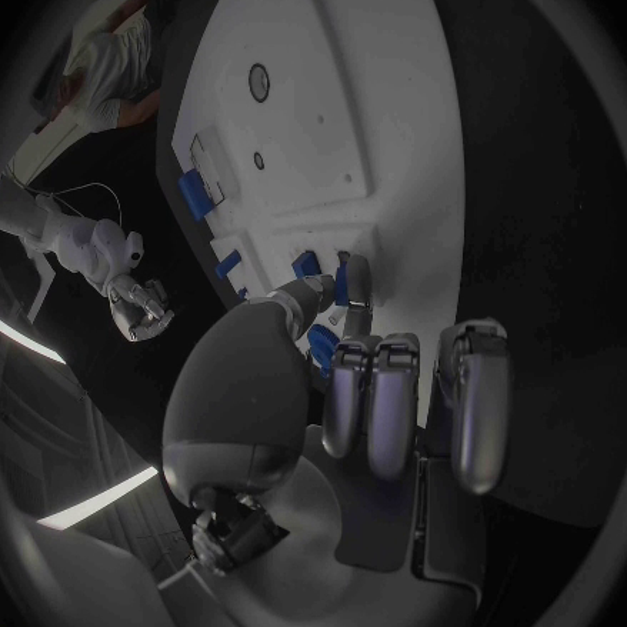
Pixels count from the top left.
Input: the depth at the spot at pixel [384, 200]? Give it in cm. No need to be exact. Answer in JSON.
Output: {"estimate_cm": 10}
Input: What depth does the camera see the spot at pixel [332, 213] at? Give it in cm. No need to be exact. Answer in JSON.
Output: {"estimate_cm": 13}
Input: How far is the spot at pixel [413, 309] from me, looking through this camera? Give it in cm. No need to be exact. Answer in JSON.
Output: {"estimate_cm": 13}
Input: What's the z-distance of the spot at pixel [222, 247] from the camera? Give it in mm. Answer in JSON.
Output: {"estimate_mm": 299}
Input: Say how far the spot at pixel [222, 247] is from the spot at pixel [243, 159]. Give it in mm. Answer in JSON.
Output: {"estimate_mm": 180}
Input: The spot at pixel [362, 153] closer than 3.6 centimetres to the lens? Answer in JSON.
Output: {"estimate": false}
